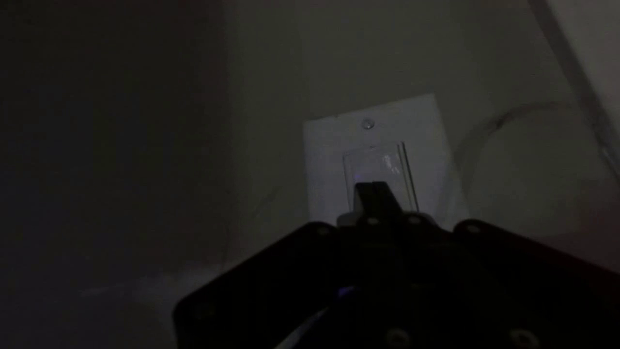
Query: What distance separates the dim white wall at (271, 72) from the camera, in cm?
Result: Looks like 24.0 centimetres.
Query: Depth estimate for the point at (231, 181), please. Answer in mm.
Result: Somewhere near 216 millimetres.
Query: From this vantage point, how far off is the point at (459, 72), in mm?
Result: Looks like 200 millimetres.
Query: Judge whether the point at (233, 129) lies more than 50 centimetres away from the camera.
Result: No
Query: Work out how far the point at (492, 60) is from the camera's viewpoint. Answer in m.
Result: Close to 0.198 metres.
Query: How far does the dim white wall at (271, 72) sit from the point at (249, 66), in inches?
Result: They're about 0.8 inches apart.
